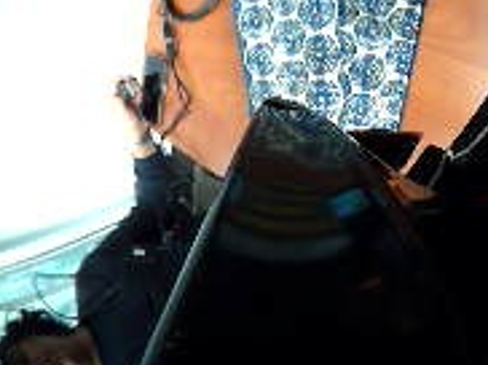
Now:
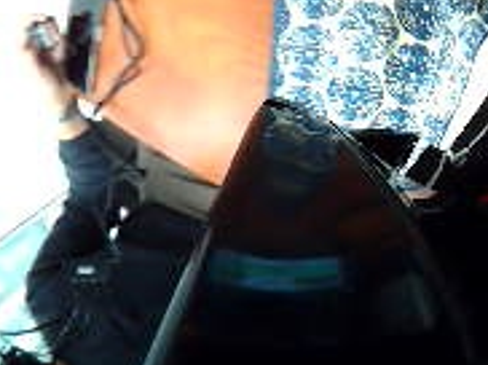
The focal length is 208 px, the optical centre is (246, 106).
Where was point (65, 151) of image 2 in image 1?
[138, 166]
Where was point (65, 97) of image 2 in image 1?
[142, 128]
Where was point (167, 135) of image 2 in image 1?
[205, 151]
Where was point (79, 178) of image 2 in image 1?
[146, 188]
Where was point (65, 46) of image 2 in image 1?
[142, 95]
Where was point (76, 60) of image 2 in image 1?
[151, 105]
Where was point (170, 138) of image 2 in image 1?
[207, 153]
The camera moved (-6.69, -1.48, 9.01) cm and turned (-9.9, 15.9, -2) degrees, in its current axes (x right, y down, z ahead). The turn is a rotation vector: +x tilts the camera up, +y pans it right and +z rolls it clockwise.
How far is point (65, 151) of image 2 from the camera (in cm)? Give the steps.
In image 1: (138, 166)
Lens distortion: too large to triangulate
Depth by eye ≈ 23.0 cm
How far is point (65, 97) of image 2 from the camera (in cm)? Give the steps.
In image 1: (142, 128)
Lens distortion: too large to triangulate
Depth by eye ≈ 20.8 cm
